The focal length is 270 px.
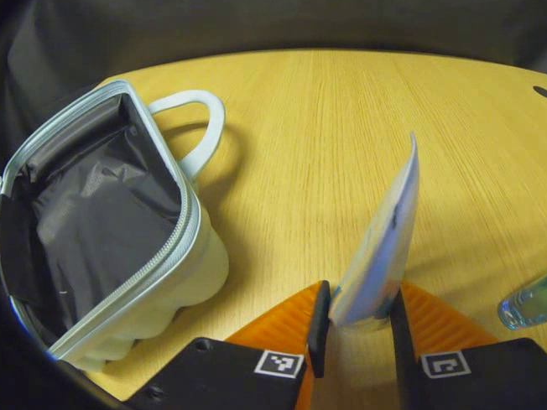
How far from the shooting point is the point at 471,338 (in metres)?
0.07

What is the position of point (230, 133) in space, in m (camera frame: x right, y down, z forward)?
(-0.050, -0.084, 0.279)

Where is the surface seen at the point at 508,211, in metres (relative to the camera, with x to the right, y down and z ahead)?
(0.182, 0.012, 0.152)

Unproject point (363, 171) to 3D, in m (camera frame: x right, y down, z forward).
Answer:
(0.074, -0.031, 0.210)

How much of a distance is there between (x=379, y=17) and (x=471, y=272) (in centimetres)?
47.3

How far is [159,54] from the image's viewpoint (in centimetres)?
48.3

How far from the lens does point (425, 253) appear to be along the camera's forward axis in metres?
0.15

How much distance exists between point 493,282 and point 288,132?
23.5 centimetres

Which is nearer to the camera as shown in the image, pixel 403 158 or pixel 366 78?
pixel 403 158

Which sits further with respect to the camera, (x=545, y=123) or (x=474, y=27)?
(x=474, y=27)

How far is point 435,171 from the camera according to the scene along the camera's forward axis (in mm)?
194

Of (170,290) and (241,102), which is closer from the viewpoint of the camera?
(170,290)

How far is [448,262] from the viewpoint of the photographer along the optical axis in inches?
5.66

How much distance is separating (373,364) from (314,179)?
16.0cm

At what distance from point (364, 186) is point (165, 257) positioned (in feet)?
0.51

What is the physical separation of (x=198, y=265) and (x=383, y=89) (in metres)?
0.32

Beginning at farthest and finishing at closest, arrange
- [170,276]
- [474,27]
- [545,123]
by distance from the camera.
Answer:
[474,27], [545,123], [170,276]

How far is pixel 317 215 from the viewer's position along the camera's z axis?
19.3cm

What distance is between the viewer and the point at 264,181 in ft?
0.74

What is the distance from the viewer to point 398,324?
91 mm

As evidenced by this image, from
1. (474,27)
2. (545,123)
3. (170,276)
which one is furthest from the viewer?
(474,27)

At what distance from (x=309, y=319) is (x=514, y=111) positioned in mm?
384

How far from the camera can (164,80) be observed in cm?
43.4
